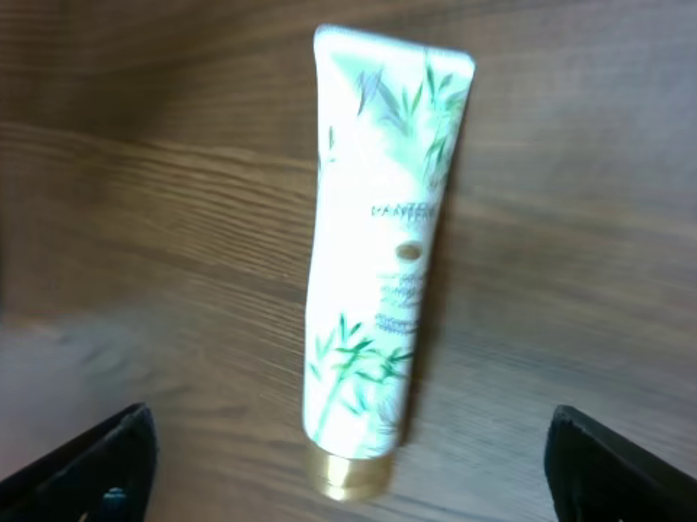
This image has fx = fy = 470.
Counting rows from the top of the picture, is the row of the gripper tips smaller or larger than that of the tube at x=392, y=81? Larger.
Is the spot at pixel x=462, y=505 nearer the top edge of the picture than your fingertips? No.
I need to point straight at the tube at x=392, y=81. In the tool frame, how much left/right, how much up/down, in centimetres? Right by 1.7 centimetres, up by 5.7 centimetres.
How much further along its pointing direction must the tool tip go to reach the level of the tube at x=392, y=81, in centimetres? Approx. 13.1 centimetres.
